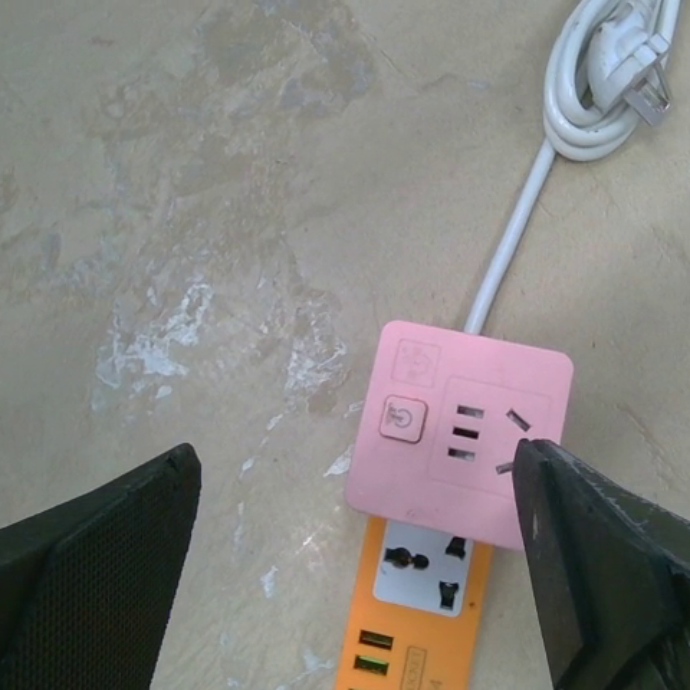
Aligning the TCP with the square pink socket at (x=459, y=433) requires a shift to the right.
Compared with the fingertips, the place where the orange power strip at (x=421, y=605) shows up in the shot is lower.
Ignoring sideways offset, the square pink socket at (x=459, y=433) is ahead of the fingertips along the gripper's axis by 0.02 metres.
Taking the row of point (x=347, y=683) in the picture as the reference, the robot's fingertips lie above it.
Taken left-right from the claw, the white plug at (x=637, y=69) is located 0.10 metres to the right.
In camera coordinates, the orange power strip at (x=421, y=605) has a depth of 0.23 metres.
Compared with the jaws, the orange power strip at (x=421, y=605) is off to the right.
